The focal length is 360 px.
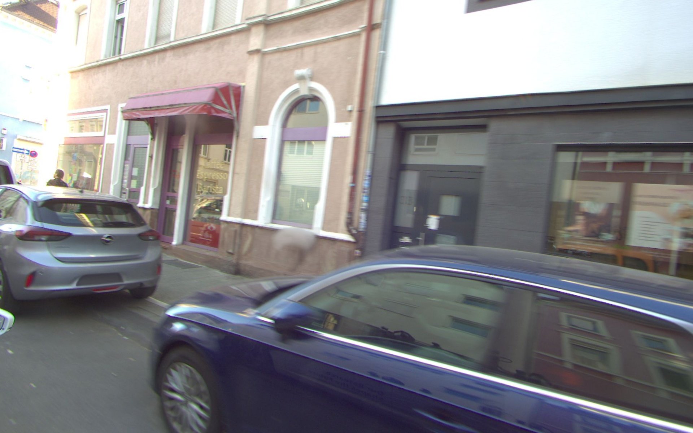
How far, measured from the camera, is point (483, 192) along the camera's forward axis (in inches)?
192

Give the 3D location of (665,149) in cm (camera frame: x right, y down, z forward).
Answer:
(357, -83, 401)

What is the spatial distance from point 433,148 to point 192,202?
243 inches

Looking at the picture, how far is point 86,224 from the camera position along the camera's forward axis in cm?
421

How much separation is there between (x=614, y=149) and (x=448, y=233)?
2.27 metres

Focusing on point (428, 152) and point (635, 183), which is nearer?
point (635, 183)

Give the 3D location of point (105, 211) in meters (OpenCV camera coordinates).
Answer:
(-3.15, -0.18, 4.63)

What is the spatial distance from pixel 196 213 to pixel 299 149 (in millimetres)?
3649

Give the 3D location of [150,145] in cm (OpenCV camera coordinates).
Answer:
(-520, -204, 936)

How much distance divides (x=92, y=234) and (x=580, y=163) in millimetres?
6076

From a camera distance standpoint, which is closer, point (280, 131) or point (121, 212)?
point (121, 212)

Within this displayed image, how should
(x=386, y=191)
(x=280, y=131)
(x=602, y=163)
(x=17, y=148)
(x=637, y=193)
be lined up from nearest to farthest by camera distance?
1. (x=637, y=193)
2. (x=602, y=163)
3. (x=386, y=191)
4. (x=280, y=131)
5. (x=17, y=148)

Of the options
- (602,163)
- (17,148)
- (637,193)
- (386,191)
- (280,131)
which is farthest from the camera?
(17,148)

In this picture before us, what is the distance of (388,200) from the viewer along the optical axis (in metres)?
5.77

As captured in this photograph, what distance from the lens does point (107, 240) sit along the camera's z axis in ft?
14.1

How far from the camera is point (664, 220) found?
13.2 feet

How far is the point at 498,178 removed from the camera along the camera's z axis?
15.6ft

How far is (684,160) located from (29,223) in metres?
7.38

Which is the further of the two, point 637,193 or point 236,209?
point 236,209

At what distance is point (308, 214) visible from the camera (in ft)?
22.3

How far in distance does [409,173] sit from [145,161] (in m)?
7.29

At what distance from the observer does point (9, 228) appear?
13.0ft

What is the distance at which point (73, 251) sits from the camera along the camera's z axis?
406 cm
